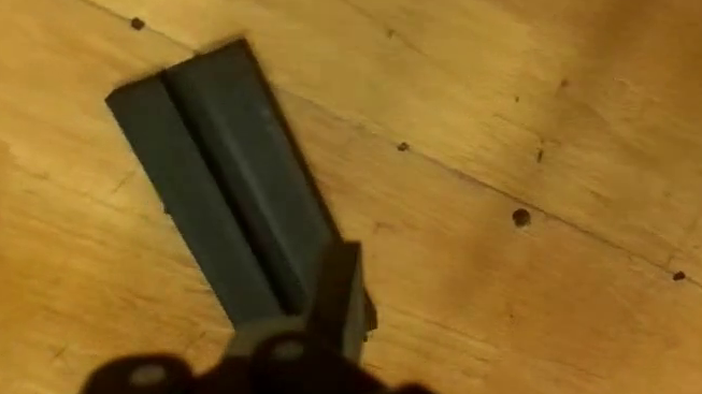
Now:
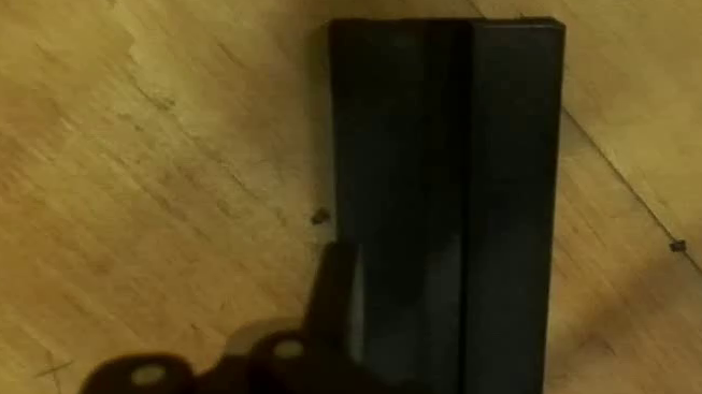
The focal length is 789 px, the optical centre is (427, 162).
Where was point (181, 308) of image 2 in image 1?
[113, 292]
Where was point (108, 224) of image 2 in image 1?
[46, 257]
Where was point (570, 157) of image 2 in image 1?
[301, 116]
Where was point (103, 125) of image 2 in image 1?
[16, 200]
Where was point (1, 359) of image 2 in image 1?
[25, 357]
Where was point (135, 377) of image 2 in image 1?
on the gripper
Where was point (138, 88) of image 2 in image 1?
[24, 172]
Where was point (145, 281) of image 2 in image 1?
[84, 283]
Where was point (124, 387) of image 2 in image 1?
on the gripper
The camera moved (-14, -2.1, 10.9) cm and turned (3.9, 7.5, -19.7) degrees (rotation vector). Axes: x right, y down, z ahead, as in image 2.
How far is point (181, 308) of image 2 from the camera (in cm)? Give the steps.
In image 1: (113, 292)
Lens distortion: small
Corrected for the turn = (113, 292) rotated by (-3.9, -7.5, 19.7) degrees = (-54, 216)
Parallax in x = -54 − 181 = -235 px
Pixels from centre = -54 − 427 = -481 px
Depth = (focal length × move right − pixels from centre × move ahead) ÷ parallax = (789 × (-14) − (-481) × 10.9) ÷ (-235) = (-11046 − (-5242.9)) ÷ (-235) = -5803.1 ÷ (-235) = 24.7 cm
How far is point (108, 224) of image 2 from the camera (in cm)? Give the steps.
In image 1: (46, 257)
Lens distortion: small
Corrected for the turn = (46, 257) rotated by (-3.9, -7.5, 19.7) degrees = (-112, 156)
Parallax in x = -112 − 108 = -220 px
Pixels from centre = -112 − 427 = -539 px
Depth = (focal length × move right − pixels from centre × move ahead) ÷ parallax = (789 × (-14) − (-539) × 10.9) ÷ (-220) = (-11046 − (-5875.1)) ÷ (-220) = -5170.9 ÷ (-220) = 23.5 cm
